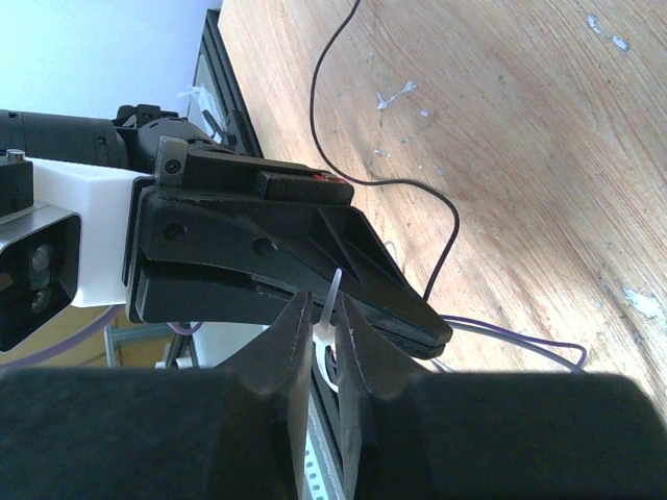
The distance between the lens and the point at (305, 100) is 15.2 in.
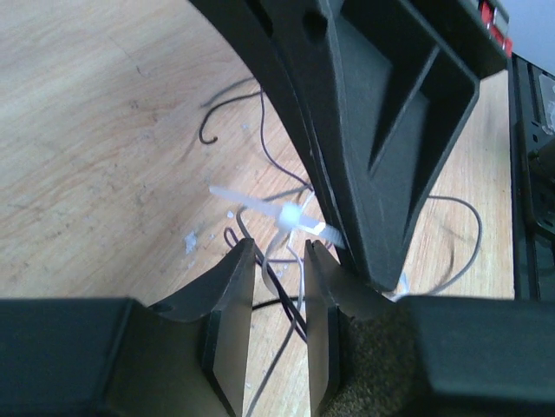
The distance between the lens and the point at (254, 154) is 11.1 in.
